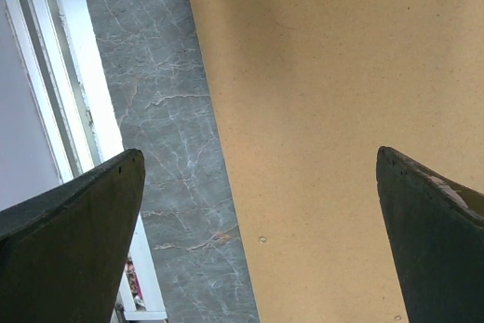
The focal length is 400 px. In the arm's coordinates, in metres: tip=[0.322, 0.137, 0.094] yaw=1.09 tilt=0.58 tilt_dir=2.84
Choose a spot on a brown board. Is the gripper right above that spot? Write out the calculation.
Brown board: pixel (423, 11)
Going straight down, the gripper lands at: (275, 94)
Offset right in the picture: about 0.075 m
Offset up in the picture: about 0.045 m
Picture right, in the arm's axes = (cos(yaw), sin(yaw)) = (cos(1.09), sin(1.09)) = (0.462, 0.887)
Picture up, in the arm's axes = (-sin(yaw), cos(yaw)) = (-0.887, 0.462)
Move = offset right * picture right + offset up * picture up = 0.075 * (0.462, 0.887) + 0.045 * (-0.887, 0.462) = (-0.005, 0.087) m
Target = tip + move = (0.322, 0.137) + (-0.005, 0.087) = (0.317, 0.224) m
Length of the move = sqrt((-0.005)^2 + 0.087^2) = 0.087 m
Lined up (within 0.02 m)? 0.087 >= 0.02, so no
